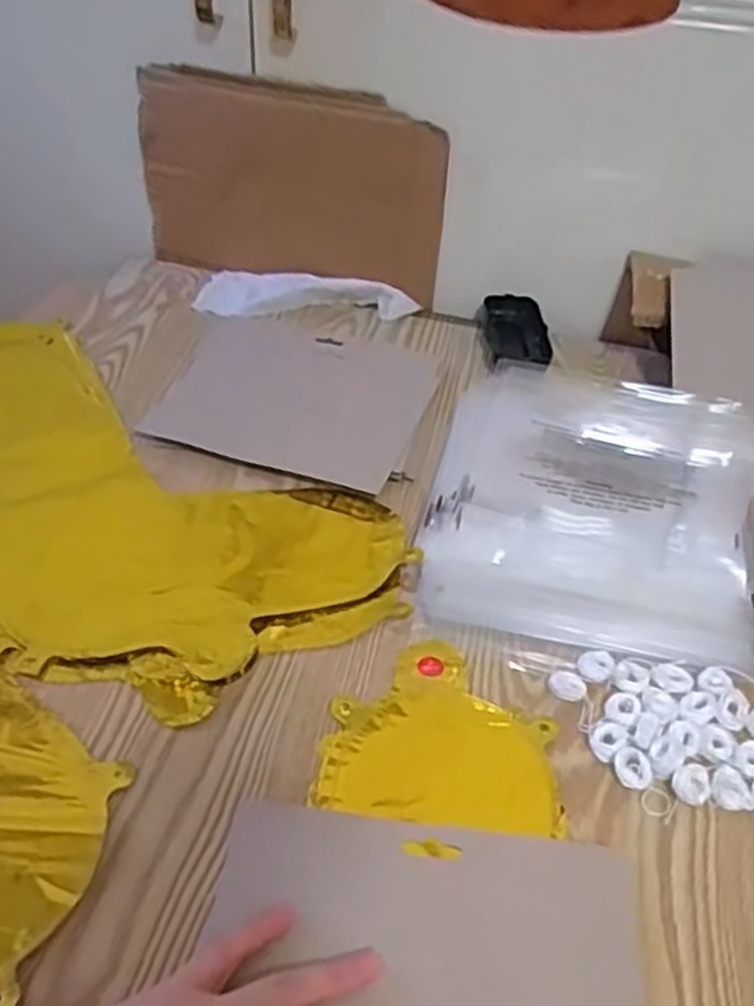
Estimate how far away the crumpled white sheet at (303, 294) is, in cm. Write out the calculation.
Edges: (193, 300), (420, 306)
Actual size ≈ 20.8 cm
Size in the image = √((420 - 193)² + (306 - 300)²) = 227 px
Focal length ≈ 830 px
Depth = focal length · actual size / size in the image = 830 · 20.8 / 227 = 76.1 cm
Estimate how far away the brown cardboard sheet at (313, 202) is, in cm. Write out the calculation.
Edges: (141, 155), (446, 200)
Actual size ≈ 27.6 cm
Size in the image = √((446 - 141)² + (200 - 155)²) = 308 px
Depth = focal length · actual size / size in the image = 830 · 27.6 / 308 = 74.4 cm
